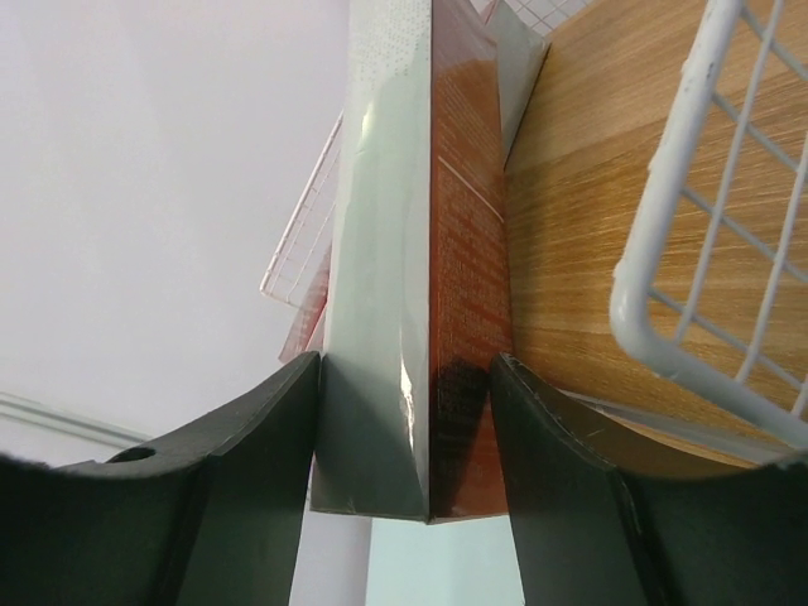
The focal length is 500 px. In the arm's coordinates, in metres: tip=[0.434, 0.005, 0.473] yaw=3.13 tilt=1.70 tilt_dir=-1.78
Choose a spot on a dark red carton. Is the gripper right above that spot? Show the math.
Dark red carton: pixel (461, 253)
Where the gripper would land: (405, 362)
Gap right in the picture ≈ 0.029 m
Gap up in the picture ≈ 0.023 m
Picture right, in the arm's axes = (cos(yaw), sin(yaw)) = (cos(3.13), sin(3.13)) = (-1.000, 0.012)
Picture up, in the arm's axes = (-sin(yaw), cos(yaw)) = (-0.012, -1.000)
Move = gap right × picture right + gap up × picture up = 0.029 × (-1.000, 0.012) + 0.023 × (-0.012, -1.000) = (-0.029, -0.023) m
Target = tip + move = (0.434, 0.005) + (-0.029, -0.023) = (0.405, -0.018) m
Length of the move = √((-0.029)² + (-0.023)²) = 0.037 m
Lined up (within 0.02 m)? 0.037 ≥ 0.02, so no
